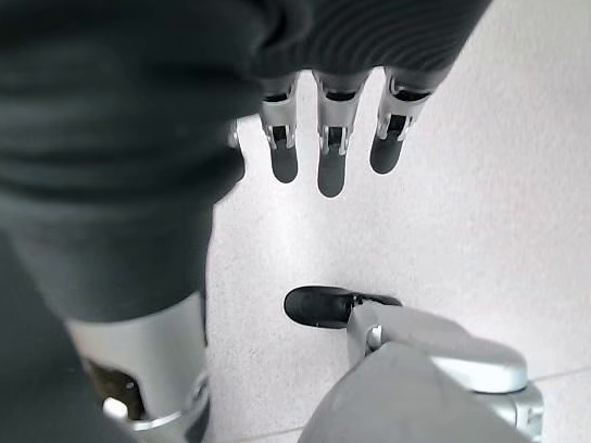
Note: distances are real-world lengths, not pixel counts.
straight-line distance the spot at pixel <362, 199> to the spot at pixel <501, 326>:
12 inches
measured depth of the spot at pixel <362, 199>:
25 inches
est. distance the spot at pixel <247, 327> to the spot at pixel <525, 42>:
29 inches
the spot at pixel <466, 72> or the spot at pixel <431, 283> farther away:
the spot at pixel <466, 72>
range to the spot at pixel <501, 326>:
23 inches
farther target (the spot at pixel <525, 42>, the spot at pixel <417, 45>):
the spot at pixel <525, 42>
